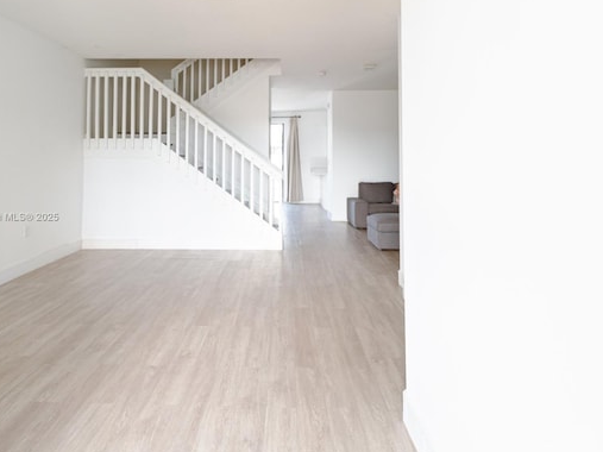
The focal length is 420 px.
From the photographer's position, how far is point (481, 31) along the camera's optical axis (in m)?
0.96

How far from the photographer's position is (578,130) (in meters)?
0.65

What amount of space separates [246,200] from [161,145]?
1582 millimetres

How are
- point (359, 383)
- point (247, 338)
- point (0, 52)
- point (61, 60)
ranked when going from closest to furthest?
point (359, 383) < point (247, 338) < point (0, 52) < point (61, 60)

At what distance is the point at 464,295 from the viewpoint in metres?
1.09

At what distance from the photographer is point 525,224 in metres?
0.79

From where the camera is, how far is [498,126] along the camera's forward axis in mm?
883

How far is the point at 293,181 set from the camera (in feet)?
40.4

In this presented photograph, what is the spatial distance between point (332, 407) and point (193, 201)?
4.32m

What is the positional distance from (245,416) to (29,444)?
0.77m

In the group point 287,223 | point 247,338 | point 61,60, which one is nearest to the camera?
point 247,338

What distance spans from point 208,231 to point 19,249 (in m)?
2.20

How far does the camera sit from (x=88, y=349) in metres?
2.34

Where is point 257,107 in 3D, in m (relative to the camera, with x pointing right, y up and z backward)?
(-0.70, 1.87, -6.64)

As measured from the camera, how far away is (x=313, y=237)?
670 centimetres

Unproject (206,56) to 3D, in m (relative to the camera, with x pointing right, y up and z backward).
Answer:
(-1.22, 2.17, -5.35)

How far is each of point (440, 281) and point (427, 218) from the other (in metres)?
0.22

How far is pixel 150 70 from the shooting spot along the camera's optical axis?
754 centimetres

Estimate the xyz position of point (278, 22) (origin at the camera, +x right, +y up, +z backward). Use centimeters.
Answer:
(-23, 203, -417)

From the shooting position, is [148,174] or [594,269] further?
[148,174]

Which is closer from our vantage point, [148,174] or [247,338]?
[247,338]

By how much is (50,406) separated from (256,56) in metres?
4.67

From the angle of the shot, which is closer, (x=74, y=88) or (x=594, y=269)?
(x=594, y=269)
